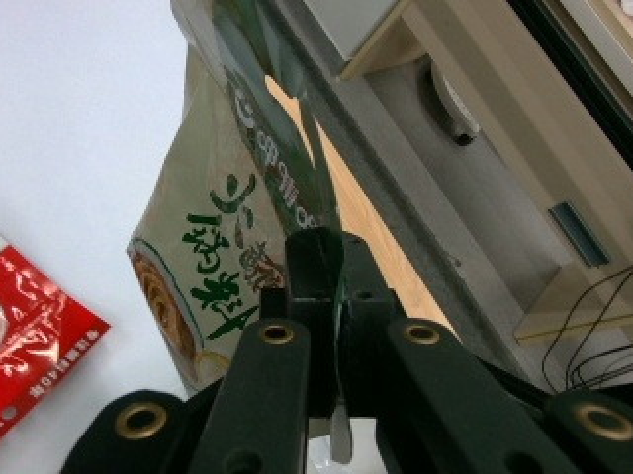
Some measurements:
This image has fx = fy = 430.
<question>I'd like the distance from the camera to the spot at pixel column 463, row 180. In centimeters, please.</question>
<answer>Approximately 179.9 centimeters</answer>
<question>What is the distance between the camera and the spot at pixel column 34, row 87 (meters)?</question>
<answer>Approximately 0.360 meters</answer>
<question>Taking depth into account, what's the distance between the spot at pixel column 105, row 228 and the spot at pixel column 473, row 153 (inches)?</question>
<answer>Approximately 72.1 inches</answer>
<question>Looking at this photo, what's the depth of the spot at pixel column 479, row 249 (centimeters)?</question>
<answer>Approximately 167.2 centimeters</answer>
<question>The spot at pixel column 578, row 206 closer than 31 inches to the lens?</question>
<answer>No</answer>
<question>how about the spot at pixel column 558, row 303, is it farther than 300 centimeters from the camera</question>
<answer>No</answer>
